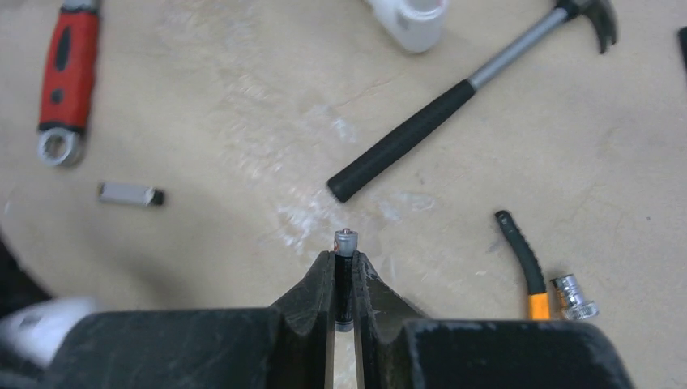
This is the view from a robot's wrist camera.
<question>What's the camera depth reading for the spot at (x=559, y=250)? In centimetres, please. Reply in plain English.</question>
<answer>I'd say 24.5 cm.</answer>
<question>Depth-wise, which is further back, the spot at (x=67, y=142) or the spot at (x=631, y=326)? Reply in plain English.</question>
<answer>The spot at (x=67, y=142) lies farther out.</answer>
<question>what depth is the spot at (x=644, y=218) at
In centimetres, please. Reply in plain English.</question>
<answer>I'd say 24.3 cm.</answer>
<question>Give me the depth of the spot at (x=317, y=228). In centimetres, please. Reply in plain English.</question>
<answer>Somewhere near 26.3 cm.</answer>
